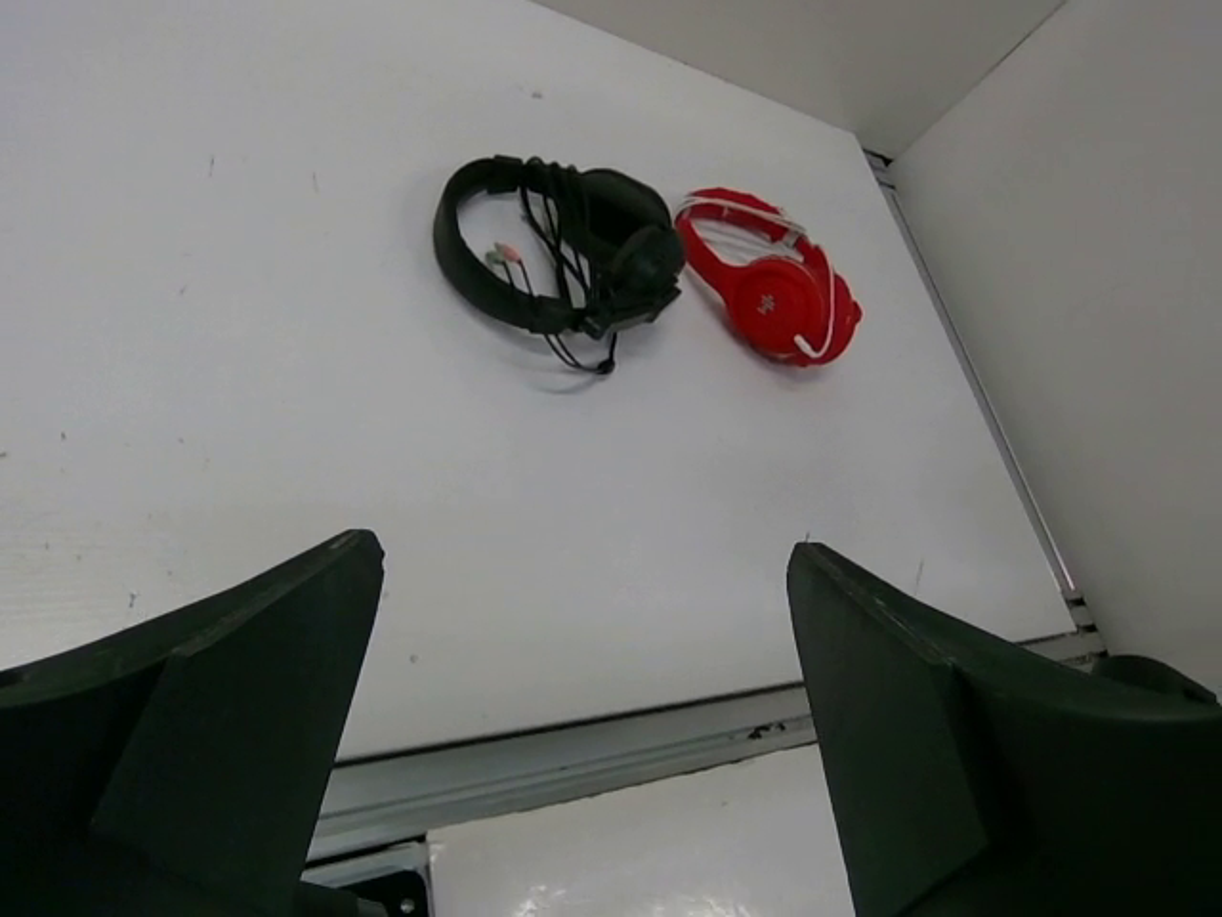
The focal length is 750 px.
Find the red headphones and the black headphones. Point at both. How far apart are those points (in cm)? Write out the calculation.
Red headphones: at (795, 310), depth ≈ 63.8 cm
Black headphones: at (600, 211), depth ≈ 58.3 cm
Gap across the image ≈ 17.8 cm
Depth gap = 63.8 − 58.3 = 5.5 cm
Distance = √(gap across the image² + depth gap²) = √(17.8² + 5.5²) = 18.6 cm
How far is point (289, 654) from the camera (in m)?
0.110
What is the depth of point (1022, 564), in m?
0.768
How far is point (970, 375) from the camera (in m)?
0.912
